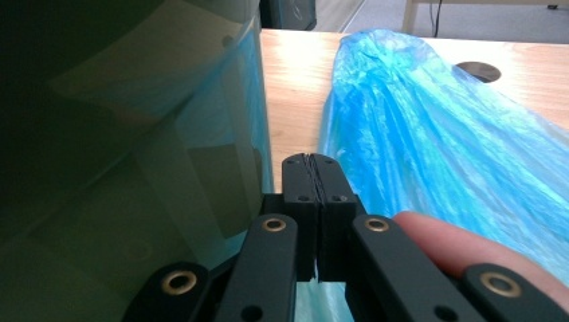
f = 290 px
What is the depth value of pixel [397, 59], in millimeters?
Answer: Approximately 335 millimeters
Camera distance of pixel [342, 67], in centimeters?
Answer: Approximately 32.1 centimeters
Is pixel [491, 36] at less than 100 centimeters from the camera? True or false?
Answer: False
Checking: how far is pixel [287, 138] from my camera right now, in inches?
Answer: Approximately 11.4 inches
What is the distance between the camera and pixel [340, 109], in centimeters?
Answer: Approximately 28.6 centimeters
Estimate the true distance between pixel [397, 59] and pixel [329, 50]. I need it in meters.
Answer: Approximately 0.110 meters
